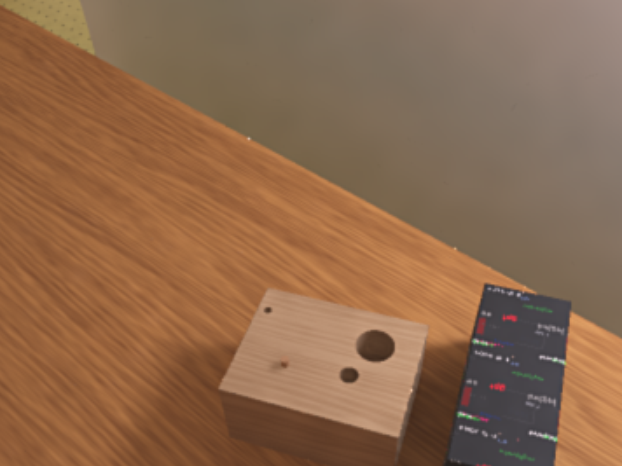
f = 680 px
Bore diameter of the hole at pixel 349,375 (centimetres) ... 1.5
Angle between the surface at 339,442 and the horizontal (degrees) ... 90
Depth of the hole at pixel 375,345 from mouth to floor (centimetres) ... 3.4
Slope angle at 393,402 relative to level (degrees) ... 0
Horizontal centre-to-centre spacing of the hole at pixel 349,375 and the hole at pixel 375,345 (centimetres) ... 3.5
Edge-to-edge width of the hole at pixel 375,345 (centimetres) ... 3.2
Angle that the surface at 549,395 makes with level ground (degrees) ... 0
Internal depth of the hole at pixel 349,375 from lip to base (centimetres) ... 1.8
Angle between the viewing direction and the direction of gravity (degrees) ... 46
